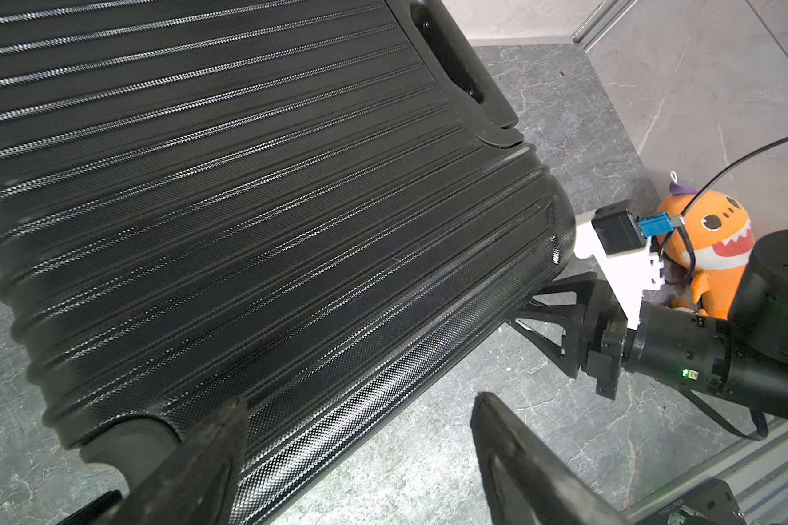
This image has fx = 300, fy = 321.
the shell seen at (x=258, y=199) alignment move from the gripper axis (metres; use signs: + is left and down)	[0.057, -0.036]
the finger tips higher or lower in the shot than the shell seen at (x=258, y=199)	lower
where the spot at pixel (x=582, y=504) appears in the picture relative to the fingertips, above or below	below
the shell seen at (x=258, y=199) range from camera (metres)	0.169
